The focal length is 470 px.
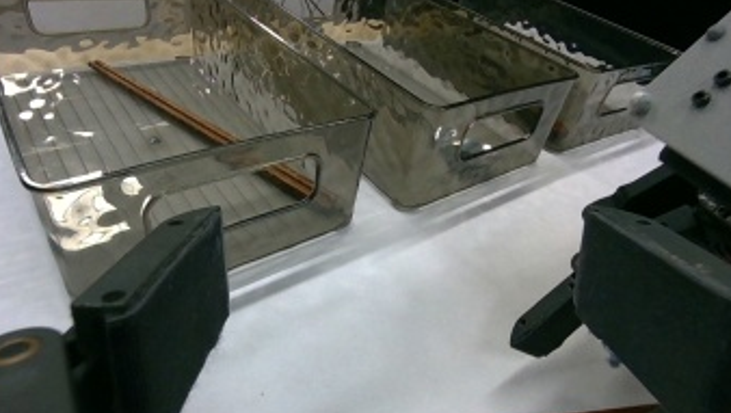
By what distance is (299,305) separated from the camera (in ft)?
0.76

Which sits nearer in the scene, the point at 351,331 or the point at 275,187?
the point at 351,331

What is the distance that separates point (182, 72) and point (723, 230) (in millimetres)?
388

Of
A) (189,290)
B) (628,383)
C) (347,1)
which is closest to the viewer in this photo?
(189,290)

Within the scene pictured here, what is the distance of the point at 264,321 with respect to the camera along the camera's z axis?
0.22m

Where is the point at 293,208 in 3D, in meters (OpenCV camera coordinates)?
(-0.037, 0.001, 0.241)

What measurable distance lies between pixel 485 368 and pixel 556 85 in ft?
0.66

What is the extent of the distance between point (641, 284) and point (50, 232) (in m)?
0.19

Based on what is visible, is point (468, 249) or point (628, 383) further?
point (468, 249)

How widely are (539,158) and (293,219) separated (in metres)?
0.23

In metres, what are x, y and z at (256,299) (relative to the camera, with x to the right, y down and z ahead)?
(-0.054, 0.046, 0.231)

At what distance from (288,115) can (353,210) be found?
0.08 meters

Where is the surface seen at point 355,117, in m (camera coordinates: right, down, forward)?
(-0.005, -0.044, 0.230)

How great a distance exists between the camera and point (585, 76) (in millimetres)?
355

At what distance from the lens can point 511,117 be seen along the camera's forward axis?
14.92 inches

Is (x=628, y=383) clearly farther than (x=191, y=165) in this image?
Yes

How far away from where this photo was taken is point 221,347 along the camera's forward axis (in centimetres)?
20.8

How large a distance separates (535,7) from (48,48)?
0.48 meters

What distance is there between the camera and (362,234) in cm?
28.0

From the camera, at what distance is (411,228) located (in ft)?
0.96

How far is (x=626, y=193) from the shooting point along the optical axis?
18.9 cm

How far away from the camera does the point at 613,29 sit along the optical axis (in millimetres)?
470

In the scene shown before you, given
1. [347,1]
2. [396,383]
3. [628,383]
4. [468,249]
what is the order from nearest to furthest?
[396,383]
[628,383]
[468,249]
[347,1]
